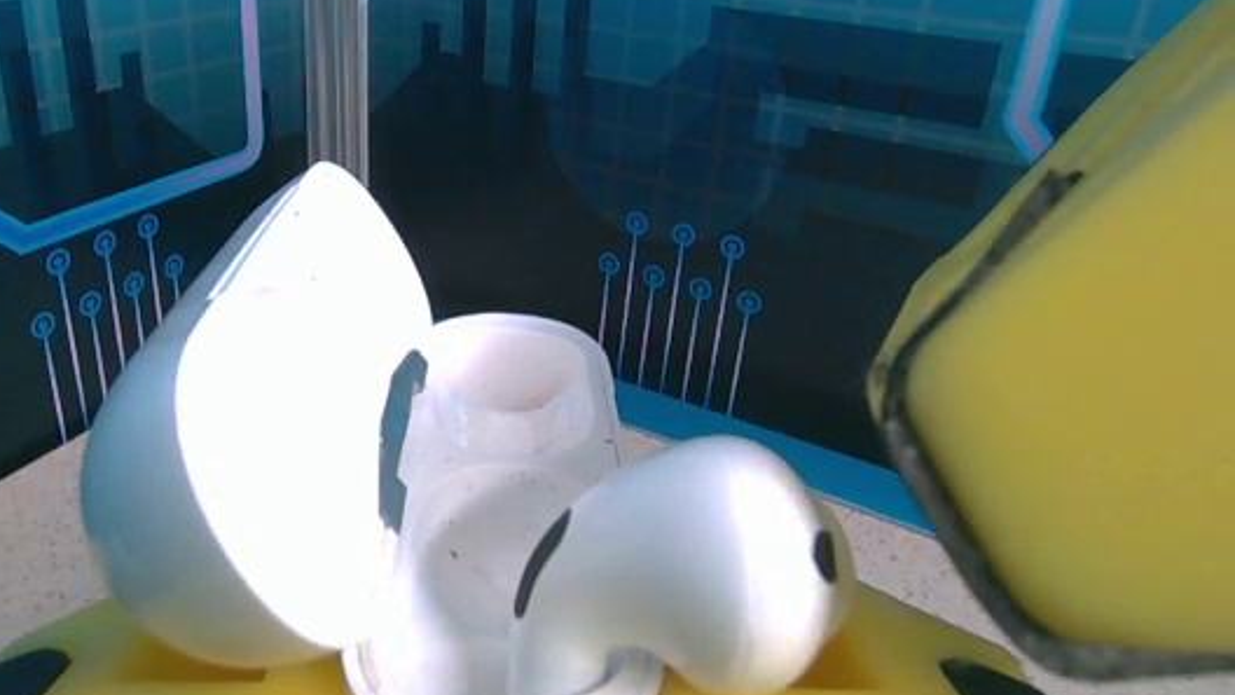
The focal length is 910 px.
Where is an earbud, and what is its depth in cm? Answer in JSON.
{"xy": [702, 558], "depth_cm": 4.9}
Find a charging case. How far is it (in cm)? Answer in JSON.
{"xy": [328, 471], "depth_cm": 6.0}
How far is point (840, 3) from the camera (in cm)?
56.2
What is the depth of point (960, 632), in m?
0.062
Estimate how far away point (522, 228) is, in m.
0.739
